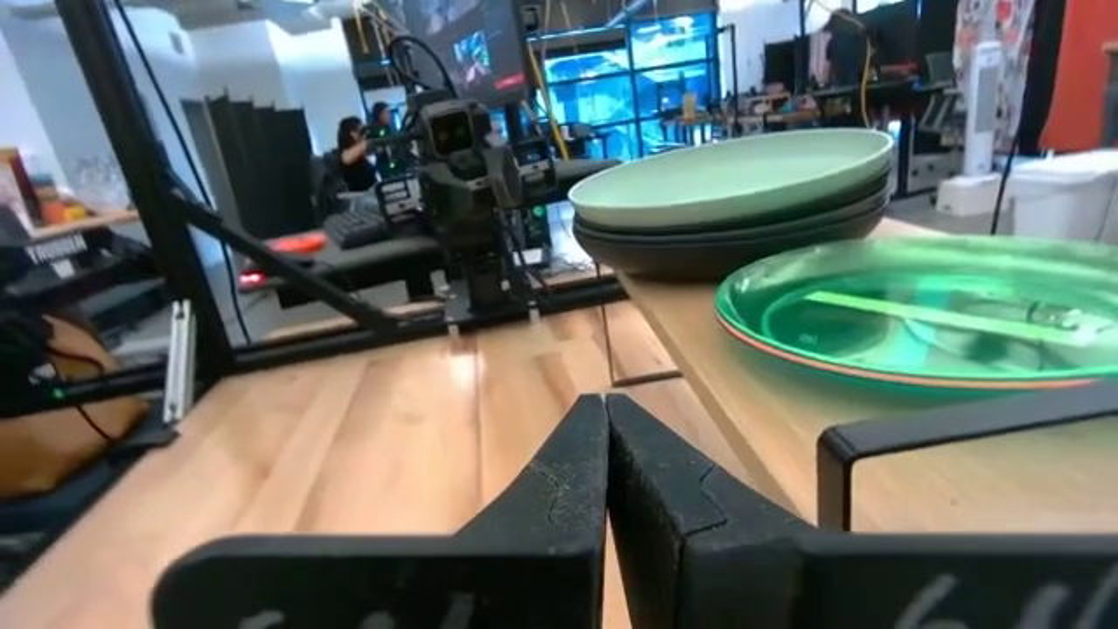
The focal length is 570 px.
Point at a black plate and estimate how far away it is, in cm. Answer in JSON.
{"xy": [701, 261], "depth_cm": 30.5}
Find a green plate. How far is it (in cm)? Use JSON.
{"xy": [975, 313], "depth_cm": 22.6}
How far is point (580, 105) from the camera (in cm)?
521.5
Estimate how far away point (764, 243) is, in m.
0.293
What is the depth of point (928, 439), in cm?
14.7
